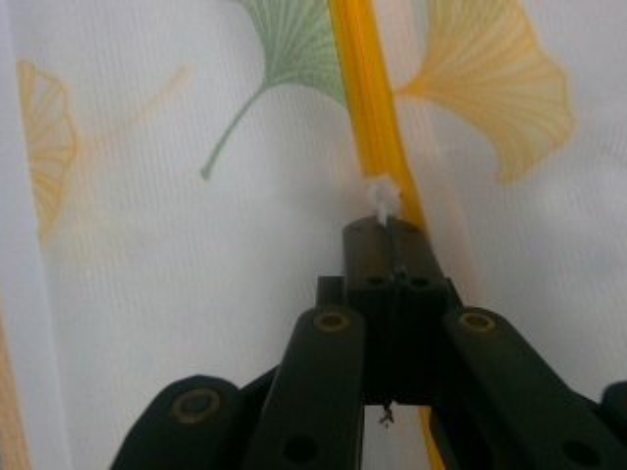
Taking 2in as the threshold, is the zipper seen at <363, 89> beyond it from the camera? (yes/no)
Yes

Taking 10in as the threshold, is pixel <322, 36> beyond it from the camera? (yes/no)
No

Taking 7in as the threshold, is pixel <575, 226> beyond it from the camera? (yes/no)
No

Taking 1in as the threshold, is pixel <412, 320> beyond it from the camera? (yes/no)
Yes

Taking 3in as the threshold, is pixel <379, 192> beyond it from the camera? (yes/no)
Yes

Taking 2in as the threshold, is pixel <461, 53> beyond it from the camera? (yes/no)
Yes

